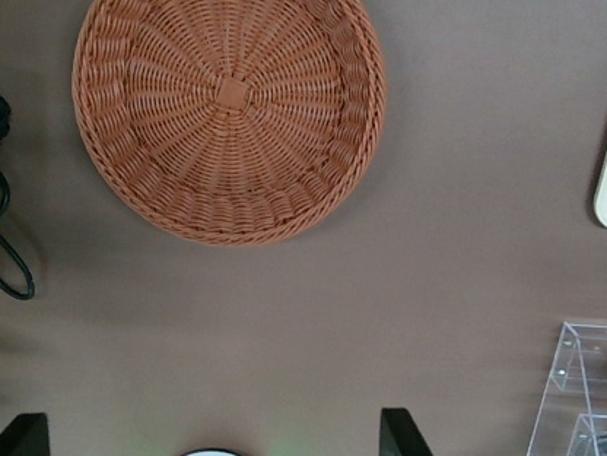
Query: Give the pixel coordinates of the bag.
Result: Not found.
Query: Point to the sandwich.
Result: Not found.
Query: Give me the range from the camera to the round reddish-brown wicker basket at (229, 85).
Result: About 22.2 inches.
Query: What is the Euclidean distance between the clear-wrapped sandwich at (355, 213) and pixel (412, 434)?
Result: Clear-wrapped sandwich not visible.
